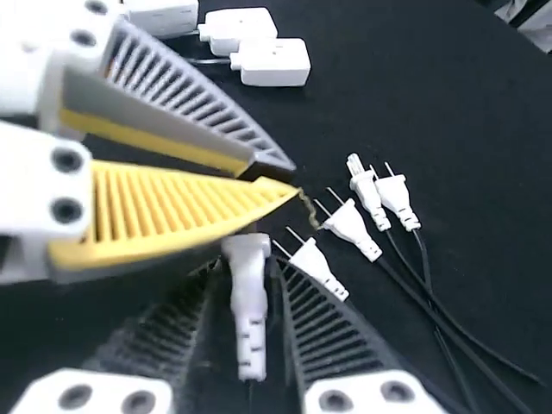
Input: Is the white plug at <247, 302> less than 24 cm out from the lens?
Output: Yep.
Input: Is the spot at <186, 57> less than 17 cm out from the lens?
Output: Nope.
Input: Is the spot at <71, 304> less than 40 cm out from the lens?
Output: Yep.
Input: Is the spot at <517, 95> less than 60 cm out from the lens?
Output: Yep.
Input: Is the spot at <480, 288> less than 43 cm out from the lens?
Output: Yep.
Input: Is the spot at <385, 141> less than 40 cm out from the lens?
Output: Yep.
